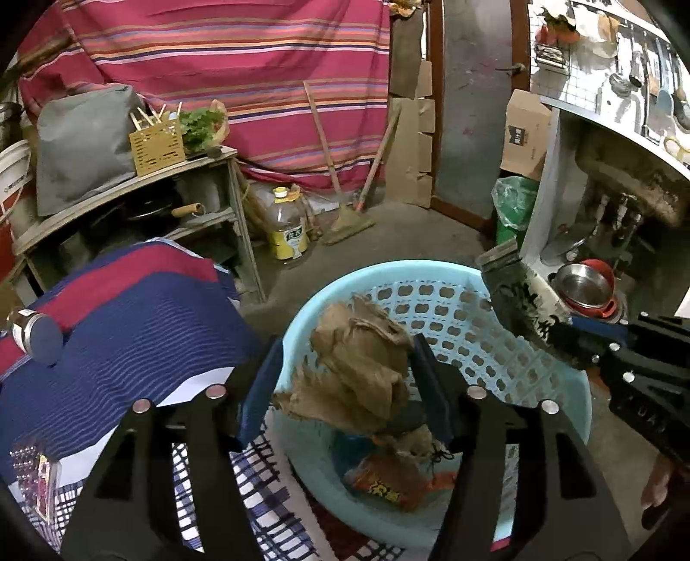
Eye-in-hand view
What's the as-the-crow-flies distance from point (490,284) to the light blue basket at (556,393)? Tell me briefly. Around 13.5 centimetres, point to point.
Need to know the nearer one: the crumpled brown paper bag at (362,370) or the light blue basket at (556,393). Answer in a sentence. It looks like the crumpled brown paper bag is nearer.
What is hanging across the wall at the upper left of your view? A pink striped cloth
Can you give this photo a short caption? A robot gripper reaches over a light blue plastic basket in a cluttered household room.
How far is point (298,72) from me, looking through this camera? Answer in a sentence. Its depth is about 96.4 centimetres.
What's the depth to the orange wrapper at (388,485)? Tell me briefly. About 23.5 centimetres from the camera.
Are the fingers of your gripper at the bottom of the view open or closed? They are open, with a wide gap between the two fingers.
